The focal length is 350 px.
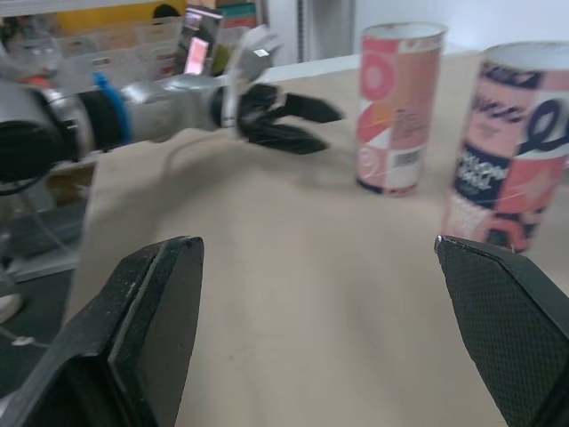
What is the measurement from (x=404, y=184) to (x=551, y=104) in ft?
0.497

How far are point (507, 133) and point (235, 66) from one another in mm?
251

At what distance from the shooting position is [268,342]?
21.9cm

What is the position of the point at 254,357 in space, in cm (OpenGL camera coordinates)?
(-1.9, -8.7, -21.1)

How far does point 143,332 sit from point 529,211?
0.240 meters

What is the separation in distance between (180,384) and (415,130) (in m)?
0.274

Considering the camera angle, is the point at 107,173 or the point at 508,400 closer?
the point at 508,400

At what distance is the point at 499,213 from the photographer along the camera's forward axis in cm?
22.7

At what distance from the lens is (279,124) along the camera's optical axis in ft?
1.215

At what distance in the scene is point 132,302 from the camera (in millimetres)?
61

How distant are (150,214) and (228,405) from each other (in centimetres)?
21.5

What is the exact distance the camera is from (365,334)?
0.723 feet

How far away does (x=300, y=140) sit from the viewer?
0.363m

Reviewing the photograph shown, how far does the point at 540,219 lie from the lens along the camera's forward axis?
0.733ft

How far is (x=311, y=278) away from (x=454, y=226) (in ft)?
0.380

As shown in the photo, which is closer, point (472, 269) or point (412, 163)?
point (472, 269)

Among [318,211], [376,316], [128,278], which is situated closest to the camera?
[128,278]

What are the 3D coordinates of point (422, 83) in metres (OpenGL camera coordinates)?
(0.106, 0.102, -0.268)

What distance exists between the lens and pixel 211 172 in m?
0.409

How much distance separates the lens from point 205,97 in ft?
1.232

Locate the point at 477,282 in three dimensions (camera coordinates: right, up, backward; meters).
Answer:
(0.045, -0.016, -0.080)

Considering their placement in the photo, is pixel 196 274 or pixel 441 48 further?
pixel 441 48

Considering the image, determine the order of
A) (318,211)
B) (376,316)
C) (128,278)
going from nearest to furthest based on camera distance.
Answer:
1. (128,278)
2. (376,316)
3. (318,211)
